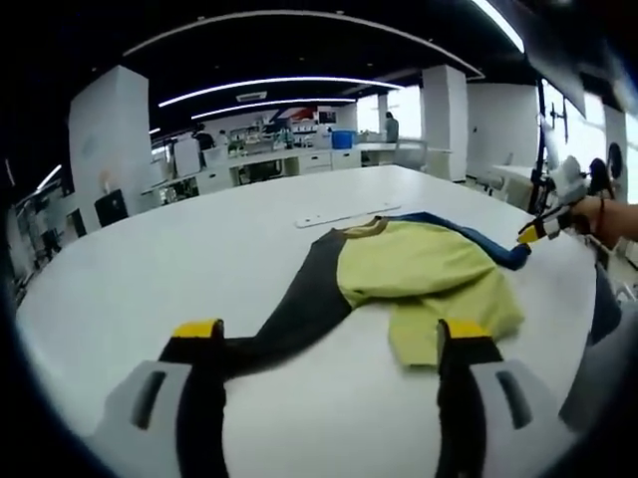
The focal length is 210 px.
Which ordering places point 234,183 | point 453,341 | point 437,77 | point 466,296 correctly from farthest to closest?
point 437,77
point 234,183
point 466,296
point 453,341

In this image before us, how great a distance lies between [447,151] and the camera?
3212mm

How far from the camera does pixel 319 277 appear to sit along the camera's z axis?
0.993 ft

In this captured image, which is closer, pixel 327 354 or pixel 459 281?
pixel 327 354

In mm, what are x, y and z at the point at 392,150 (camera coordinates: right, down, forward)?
(977, -1259, 2907)

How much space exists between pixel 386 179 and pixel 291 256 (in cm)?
64.8

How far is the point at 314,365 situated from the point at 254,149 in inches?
141.99

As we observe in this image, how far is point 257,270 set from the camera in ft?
1.13

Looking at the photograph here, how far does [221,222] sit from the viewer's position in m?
0.56

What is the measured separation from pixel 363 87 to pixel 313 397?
7476 mm

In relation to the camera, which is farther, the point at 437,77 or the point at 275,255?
the point at 437,77

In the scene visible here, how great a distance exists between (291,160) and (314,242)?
2.37m

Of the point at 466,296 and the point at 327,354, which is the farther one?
the point at 466,296

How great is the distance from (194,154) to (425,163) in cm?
281.0

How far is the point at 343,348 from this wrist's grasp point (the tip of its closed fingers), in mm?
111

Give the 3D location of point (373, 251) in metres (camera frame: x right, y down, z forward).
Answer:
(0.080, 0.031, 0.364)

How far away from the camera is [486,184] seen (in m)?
2.37

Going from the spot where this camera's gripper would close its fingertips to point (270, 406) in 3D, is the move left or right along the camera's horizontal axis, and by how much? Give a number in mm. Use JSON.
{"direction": "left", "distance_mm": 51}

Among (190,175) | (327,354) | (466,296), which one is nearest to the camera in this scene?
(327,354)

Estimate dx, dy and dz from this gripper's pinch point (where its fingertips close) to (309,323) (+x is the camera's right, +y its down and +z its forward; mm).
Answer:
(-18, 52, 103)

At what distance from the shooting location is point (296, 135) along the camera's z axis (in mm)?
5437

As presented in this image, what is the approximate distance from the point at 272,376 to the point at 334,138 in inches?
111.66

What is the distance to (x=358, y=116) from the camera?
640.7 cm

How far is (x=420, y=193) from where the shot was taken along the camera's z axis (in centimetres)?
67.5

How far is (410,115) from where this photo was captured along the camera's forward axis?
484.9 cm

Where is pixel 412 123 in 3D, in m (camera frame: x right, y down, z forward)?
(2.325, -3.028, 4.886)

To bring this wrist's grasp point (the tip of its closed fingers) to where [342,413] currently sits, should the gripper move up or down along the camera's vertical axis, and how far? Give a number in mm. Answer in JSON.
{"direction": "down", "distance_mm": 110}
